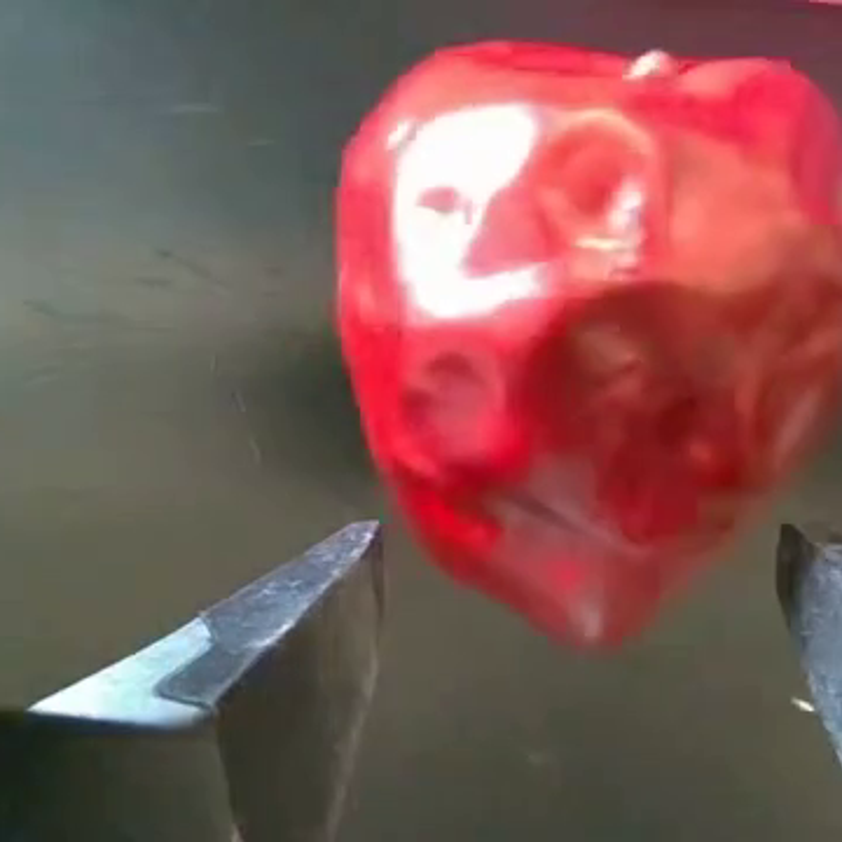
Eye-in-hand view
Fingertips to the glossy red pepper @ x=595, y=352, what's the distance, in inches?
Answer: Approx. 1.5 in.
